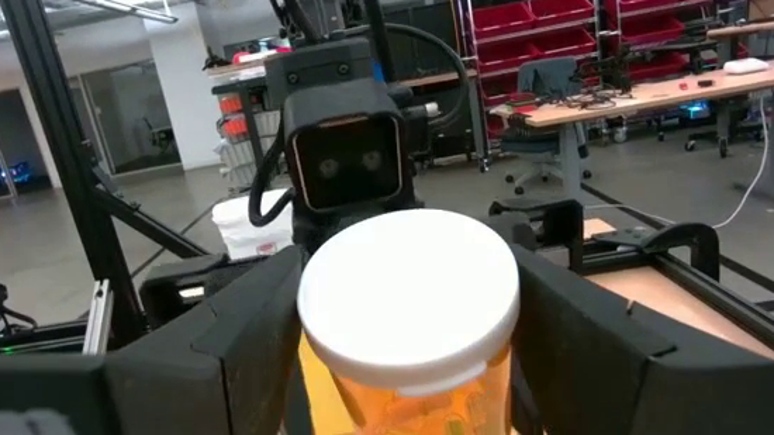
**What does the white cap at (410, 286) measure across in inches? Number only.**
1.7

